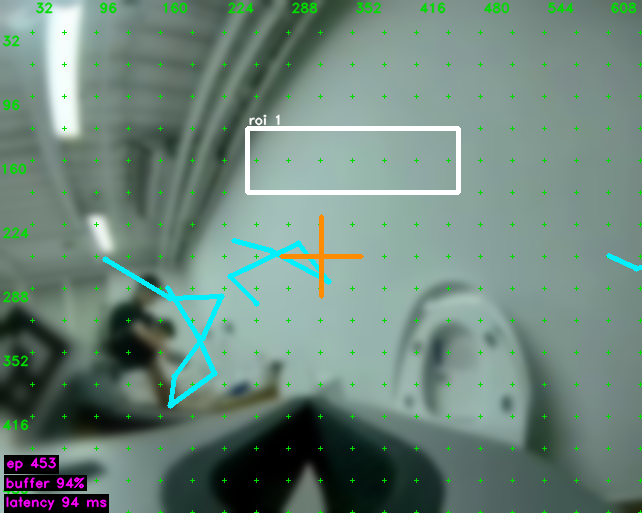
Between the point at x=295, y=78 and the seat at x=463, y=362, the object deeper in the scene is the point at x=295, y=78.
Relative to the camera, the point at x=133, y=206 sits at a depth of 2531 millimeters.
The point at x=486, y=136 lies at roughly 639 millimeters from the camera.
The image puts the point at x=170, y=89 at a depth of 1422 millimeters.
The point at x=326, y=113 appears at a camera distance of 1179 millimeters.
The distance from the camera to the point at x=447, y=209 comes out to 764 millimeters.
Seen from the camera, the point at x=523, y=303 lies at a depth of 568 millimeters.
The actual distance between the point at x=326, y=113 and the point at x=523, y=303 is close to 1244 millimeters.
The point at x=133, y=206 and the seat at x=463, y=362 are 3653 millimeters apart.
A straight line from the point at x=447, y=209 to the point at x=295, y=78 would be 1313 millimeters long.
